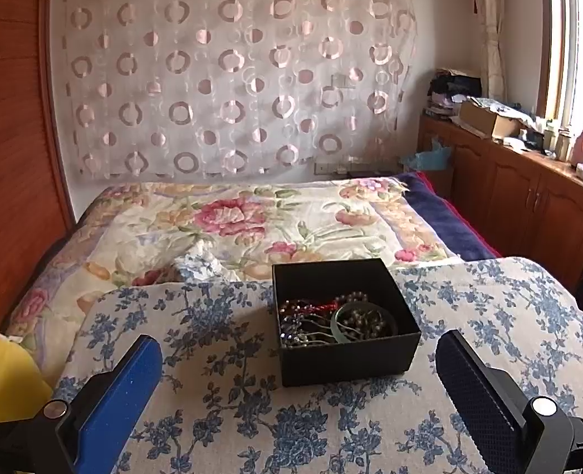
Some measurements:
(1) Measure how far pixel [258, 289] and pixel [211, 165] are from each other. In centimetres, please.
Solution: 186.0 cm
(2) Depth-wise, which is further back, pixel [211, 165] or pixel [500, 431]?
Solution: pixel [211, 165]
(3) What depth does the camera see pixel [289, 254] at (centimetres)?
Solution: 100.8 cm
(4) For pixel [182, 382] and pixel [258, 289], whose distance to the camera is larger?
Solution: pixel [258, 289]
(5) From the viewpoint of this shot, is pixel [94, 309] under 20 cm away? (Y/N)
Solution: N
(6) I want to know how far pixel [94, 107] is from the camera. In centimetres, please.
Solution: 181.0 cm
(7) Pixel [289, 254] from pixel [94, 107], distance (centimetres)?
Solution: 172.0 cm
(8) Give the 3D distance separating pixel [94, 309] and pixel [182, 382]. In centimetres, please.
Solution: 17.8 cm
